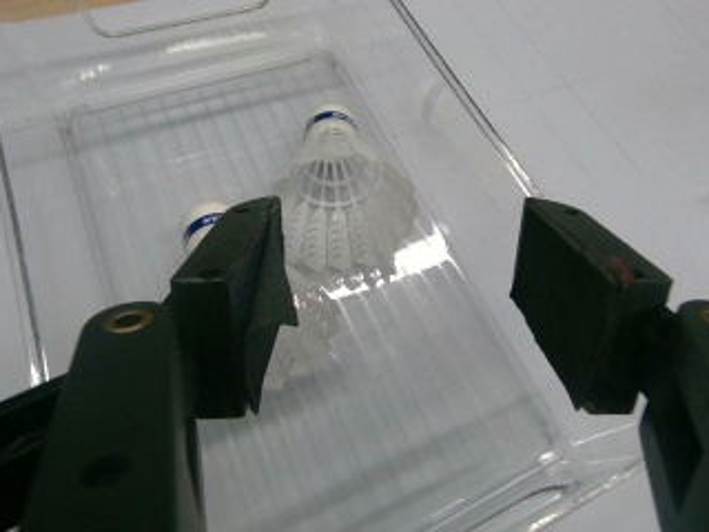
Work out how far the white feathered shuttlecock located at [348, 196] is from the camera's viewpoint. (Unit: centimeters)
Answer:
about 22.5 centimeters
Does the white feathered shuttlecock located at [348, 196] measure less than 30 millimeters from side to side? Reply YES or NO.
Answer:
NO
